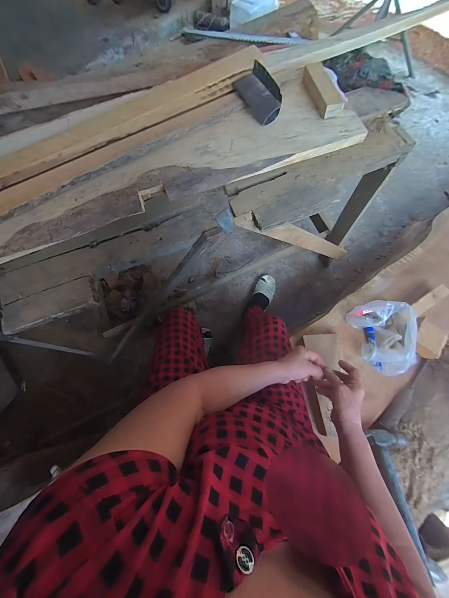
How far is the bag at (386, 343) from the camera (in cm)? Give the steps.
Opposite edges: (386, 300), (386, 376)
Physical size ≈ 19.9 cm
Apparent size = 376 − 300 = 76 px
Focal length ≈ 230 px
Distance = focal length × physical size / apparent size = 230 × 19.9 / 76 = 60.2 cm
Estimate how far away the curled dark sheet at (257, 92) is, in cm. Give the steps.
Opposite edges: (243, 76), (274, 120)
Physical size ≈ 10.2 cm
Apparent size = √((274 − 243)² + (120 − 76)²) = 54 px
Distance = focal length × physical size / apparent size = 230 × 10.2 / 54 = 43.4 cm
